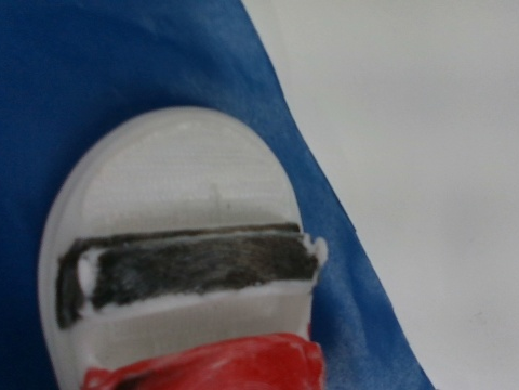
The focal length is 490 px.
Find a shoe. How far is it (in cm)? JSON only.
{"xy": [176, 185], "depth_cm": 10.5}
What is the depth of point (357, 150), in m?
0.134
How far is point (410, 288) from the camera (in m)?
0.152
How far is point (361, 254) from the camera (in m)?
0.146
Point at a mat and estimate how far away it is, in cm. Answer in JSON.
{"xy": [25, 98], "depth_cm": 10.4}
